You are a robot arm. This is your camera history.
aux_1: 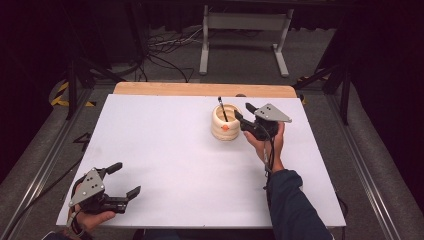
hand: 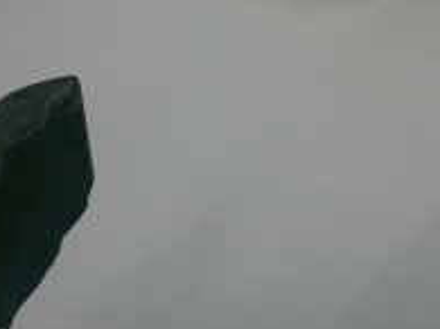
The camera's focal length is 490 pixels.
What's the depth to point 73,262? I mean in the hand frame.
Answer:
~199 mm
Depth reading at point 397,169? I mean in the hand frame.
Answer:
~211 mm
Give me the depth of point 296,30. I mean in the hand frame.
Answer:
~310 mm
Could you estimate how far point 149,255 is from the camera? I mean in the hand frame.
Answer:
~196 mm
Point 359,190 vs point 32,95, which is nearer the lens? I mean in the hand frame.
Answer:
point 32,95
